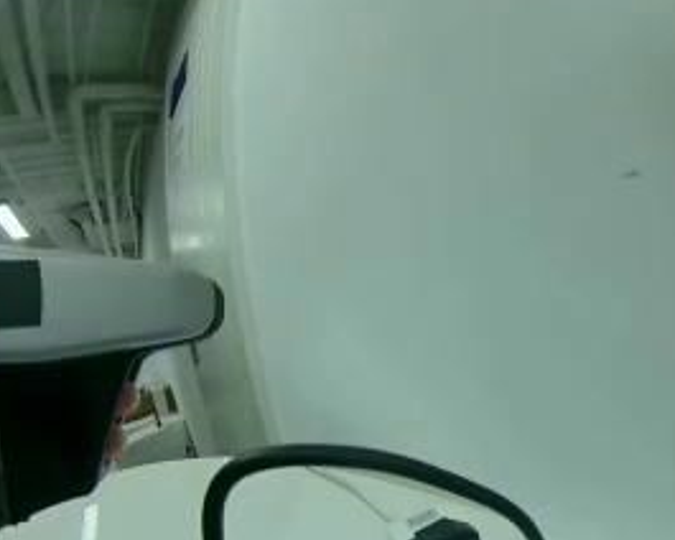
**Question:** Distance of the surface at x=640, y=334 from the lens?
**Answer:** Approximately 6.0 inches.

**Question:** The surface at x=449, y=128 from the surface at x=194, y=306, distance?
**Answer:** approx 8.3 inches

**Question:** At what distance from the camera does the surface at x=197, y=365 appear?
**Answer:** 55.9 inches from the camera.

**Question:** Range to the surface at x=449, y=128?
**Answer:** The camera is 10.8 inches from the surface at x=449, y=128.

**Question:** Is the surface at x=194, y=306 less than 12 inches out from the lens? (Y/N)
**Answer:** Y.

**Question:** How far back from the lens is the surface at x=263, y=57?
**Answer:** I'd estimate 24.3 inches.

